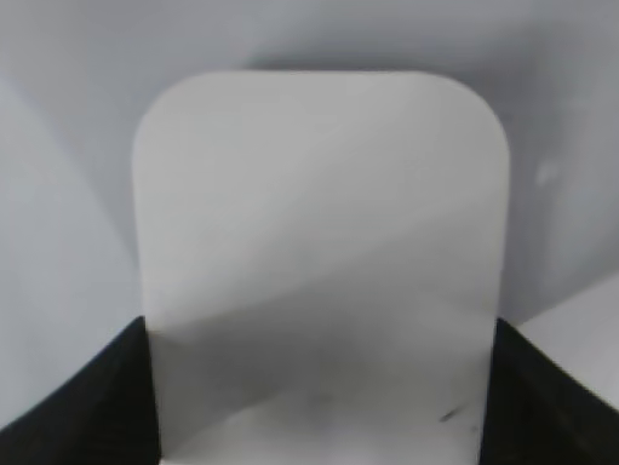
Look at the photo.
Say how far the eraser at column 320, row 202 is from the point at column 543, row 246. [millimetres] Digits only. 64
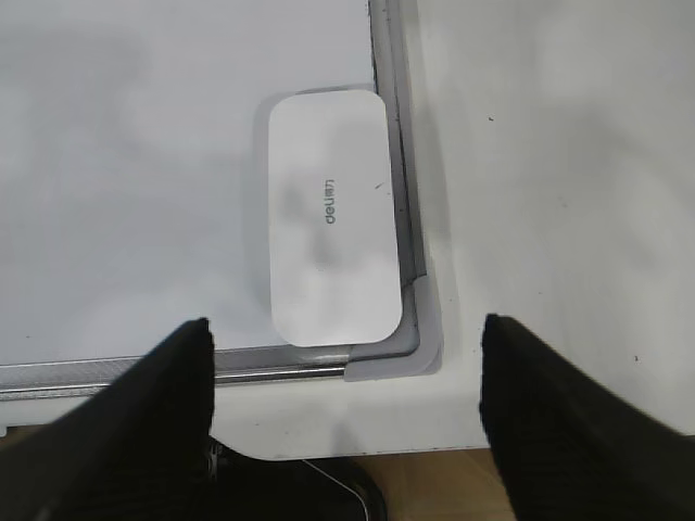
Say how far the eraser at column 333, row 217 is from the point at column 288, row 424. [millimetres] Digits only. 106
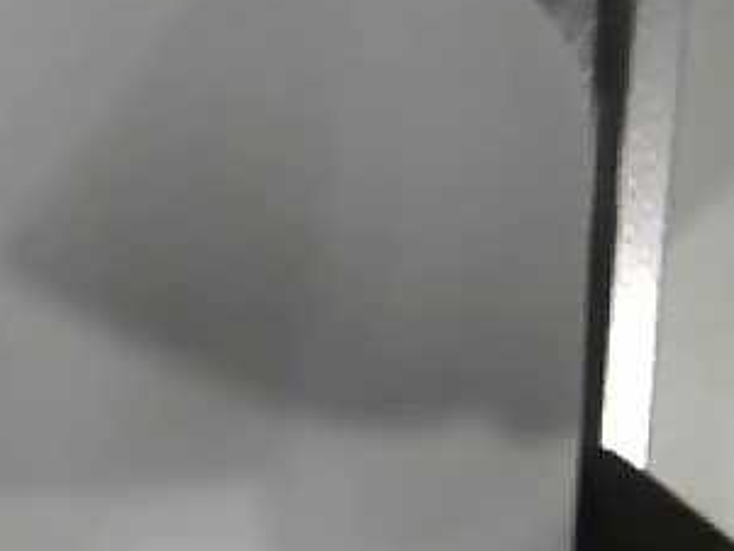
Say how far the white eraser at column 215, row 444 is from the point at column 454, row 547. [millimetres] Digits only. 23
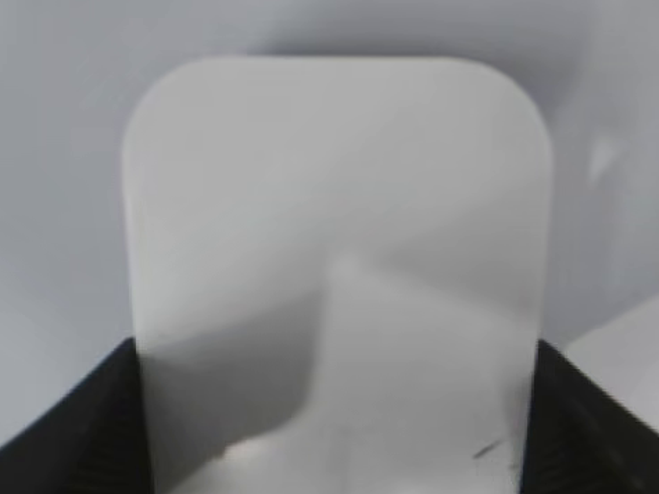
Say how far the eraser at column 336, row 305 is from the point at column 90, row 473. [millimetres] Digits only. 40
